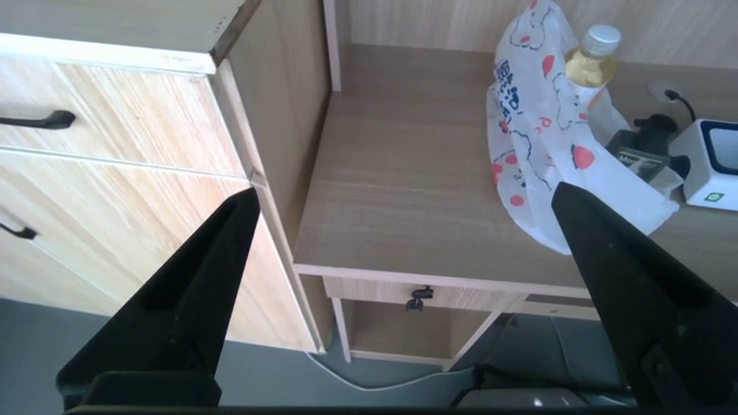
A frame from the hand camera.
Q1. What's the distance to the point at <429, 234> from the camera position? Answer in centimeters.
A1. 47.3 cm

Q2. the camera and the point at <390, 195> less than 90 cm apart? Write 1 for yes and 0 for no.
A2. 1

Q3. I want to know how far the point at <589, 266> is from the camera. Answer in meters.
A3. 0.109 m

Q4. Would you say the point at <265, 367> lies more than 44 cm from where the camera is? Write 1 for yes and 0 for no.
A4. 1

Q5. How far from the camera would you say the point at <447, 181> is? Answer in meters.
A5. 0.519 m

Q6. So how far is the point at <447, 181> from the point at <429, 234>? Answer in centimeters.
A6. 8.9 cm

